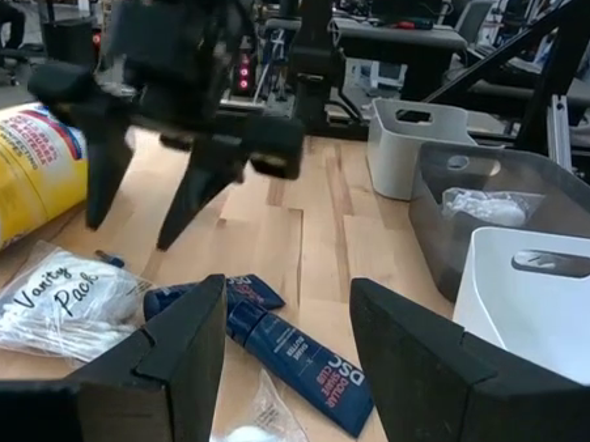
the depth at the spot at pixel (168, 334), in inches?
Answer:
2.8 inches.
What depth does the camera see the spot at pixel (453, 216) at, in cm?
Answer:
37.0 centimeters.
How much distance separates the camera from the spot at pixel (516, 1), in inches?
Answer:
113.2 inches.
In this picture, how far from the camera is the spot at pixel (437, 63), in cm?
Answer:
94.7 centimeters.
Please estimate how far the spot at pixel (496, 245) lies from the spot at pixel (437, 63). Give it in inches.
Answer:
30.0 inches.
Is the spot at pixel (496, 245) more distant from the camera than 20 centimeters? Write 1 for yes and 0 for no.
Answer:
1
